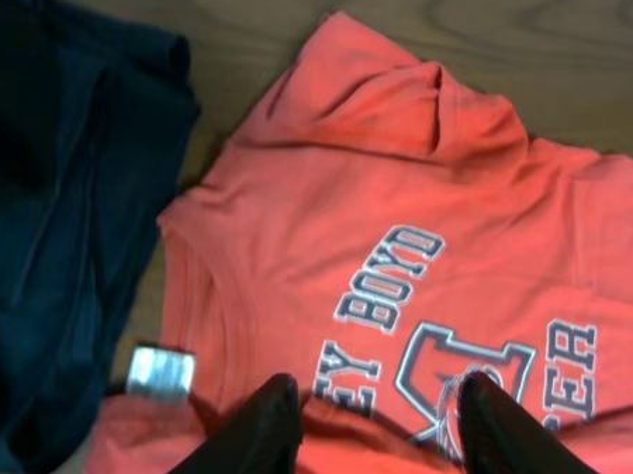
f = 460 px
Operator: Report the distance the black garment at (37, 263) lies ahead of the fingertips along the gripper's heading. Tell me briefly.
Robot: It's 12 centimeters.
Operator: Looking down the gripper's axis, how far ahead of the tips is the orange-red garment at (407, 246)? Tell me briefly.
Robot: About 24 centimeters, forward only.
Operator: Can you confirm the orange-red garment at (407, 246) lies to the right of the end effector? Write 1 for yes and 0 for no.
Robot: 1
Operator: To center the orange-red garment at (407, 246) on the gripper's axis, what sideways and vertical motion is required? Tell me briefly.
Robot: You'd move 2 centimeters right and 9 centimeters down.
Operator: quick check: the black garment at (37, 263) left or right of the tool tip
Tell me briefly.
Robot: It's left for the black garment at (37, 263).
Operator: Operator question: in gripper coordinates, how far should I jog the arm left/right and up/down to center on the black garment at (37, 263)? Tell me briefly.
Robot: The gripper should go 16 centimeters left and 4 centimeters down.
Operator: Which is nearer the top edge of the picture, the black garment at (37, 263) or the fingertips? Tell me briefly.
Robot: The black garment at (37, 263) is closer to the top edge than the fingertips.
